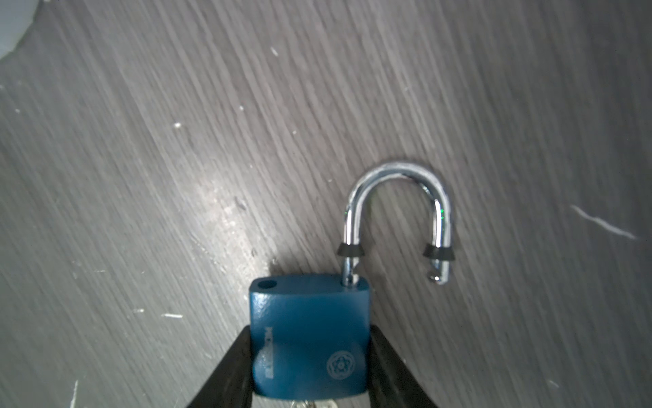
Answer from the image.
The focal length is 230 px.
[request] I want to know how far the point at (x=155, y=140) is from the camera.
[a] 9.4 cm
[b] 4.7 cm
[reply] a
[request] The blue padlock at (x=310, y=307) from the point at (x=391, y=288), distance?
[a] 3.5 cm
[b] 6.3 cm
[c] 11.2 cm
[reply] a
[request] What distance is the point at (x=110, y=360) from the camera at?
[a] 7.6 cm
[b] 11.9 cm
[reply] b
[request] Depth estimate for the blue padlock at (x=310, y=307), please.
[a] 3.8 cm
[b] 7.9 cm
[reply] b
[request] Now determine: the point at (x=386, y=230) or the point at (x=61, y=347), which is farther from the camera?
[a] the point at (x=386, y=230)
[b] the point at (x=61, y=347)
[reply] b
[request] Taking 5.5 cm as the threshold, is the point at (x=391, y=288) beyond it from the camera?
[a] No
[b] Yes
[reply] b
